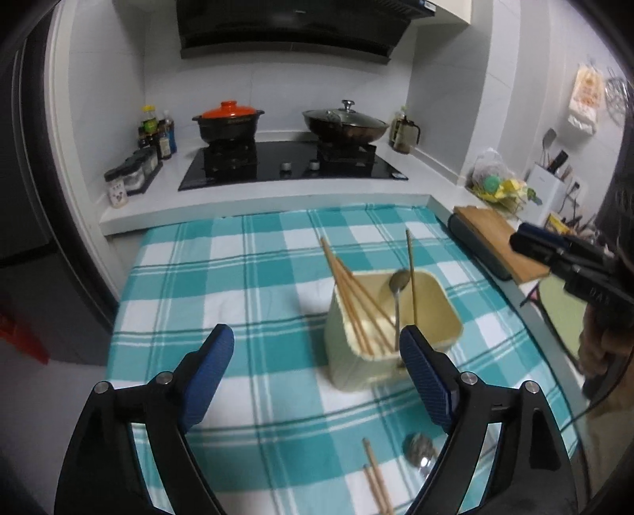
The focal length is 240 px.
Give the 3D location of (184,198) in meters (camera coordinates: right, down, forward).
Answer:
(-0.348, -0.169, 0.569)

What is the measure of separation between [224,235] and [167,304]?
22.4cm

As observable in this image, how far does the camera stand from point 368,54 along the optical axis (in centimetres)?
74.8

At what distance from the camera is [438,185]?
2.609 feet

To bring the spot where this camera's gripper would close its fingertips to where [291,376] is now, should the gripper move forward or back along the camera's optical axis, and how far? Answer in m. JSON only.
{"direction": "forward", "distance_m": 0.201}

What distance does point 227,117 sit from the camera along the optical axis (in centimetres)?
61.5

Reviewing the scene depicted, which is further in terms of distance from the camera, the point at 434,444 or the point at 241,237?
the point at 241,237

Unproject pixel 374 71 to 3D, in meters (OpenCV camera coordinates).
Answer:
(0.279, -0.899, 0.872)

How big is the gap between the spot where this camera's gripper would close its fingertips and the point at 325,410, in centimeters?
23.8

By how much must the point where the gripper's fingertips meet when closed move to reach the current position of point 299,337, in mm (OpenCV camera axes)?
(-25, 86, 251)

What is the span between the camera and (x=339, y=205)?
2.186 feet

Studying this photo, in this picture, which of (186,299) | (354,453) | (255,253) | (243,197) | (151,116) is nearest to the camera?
(354,453)

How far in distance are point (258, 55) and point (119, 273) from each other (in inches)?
38.46

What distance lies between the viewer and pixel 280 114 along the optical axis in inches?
37.24

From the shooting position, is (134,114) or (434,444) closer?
(434,444)

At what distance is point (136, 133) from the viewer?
25.92 inches

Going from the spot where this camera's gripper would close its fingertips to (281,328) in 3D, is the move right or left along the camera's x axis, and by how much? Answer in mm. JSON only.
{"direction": "left", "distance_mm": 56}

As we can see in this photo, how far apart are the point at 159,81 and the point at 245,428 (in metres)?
1.203

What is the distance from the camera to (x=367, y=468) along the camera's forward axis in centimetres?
23.1

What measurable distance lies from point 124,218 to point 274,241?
425mm

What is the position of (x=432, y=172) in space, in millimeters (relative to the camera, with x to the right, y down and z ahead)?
(490, -375, 895)

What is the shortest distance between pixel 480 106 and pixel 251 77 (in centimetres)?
91.7

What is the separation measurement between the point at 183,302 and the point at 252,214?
0.993 feet

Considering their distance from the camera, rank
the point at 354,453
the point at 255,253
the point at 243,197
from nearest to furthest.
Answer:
1. the point at 354,453
2. the point at 255,253
3. the point at 243,197

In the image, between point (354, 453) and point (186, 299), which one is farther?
point (186, 299)

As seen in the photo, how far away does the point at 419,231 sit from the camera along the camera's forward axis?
2.109 feet

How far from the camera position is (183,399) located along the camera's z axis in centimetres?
6.6
